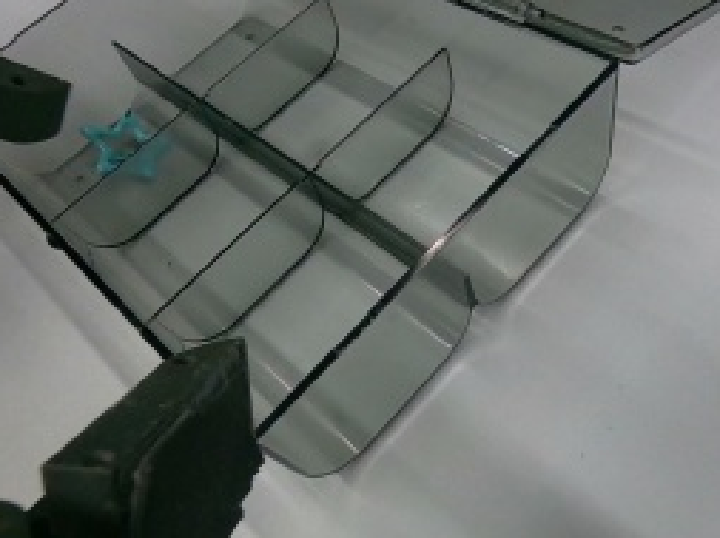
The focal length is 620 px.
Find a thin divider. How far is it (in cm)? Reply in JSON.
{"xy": [271, 246], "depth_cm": 18.3}
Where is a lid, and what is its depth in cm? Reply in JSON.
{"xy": [616, 24], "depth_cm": 16.4}
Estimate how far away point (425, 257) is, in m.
0.130
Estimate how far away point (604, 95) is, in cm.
15.0
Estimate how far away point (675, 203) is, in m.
0.178
